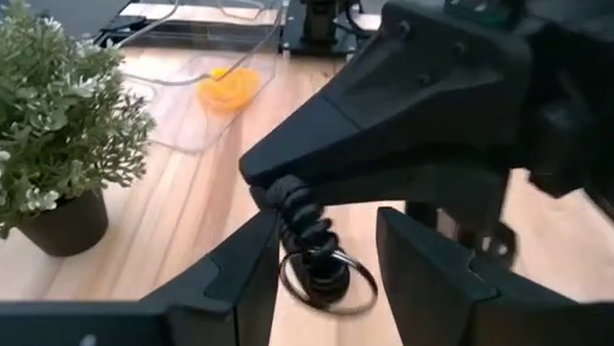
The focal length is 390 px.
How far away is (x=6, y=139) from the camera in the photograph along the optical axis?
248mm

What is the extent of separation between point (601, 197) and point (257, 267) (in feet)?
0.382

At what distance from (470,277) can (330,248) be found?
1.65 inches

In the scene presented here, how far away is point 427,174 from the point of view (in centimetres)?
12.8

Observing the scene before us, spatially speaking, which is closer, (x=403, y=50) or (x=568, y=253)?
(x=403, y=50)

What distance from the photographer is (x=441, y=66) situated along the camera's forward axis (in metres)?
0.115

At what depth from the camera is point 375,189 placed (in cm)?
12.6

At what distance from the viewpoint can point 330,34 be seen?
2.197 feet

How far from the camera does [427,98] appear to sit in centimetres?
10.9

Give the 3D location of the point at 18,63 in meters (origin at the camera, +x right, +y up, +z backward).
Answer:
(-0.198, 0.075, -0.256)

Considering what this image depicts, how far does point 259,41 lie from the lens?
0.703 metres

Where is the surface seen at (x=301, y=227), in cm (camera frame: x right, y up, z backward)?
(-0.2, -1.4, -10.4)

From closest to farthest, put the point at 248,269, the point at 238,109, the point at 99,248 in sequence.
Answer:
the point at 248,269 → the point at 99,248 → the point at 238,109

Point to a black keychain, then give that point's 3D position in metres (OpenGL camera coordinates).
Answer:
[314,270], at (0.002, -0.026, -0.105)

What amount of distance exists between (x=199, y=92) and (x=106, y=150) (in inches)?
12.00

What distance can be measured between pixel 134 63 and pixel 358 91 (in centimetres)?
61.5

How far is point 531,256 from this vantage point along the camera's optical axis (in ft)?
1.334

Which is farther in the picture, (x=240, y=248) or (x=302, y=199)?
(x=302, y=199)
